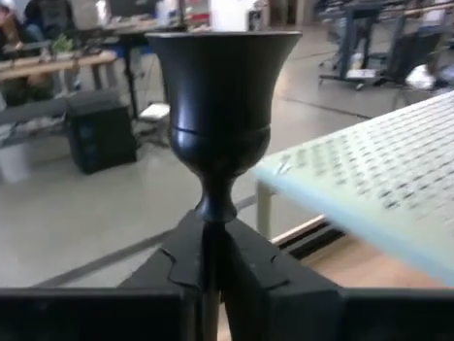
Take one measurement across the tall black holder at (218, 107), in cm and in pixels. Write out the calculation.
Physical size ≈ 5.1 cm
Edge pixels: (224, 32), (226, 214)
Size in pixels = √((226 − 224)² + (214 − 32)²) = 182 px
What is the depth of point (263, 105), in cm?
8.4
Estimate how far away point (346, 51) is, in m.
3.81
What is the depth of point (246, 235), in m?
0.09
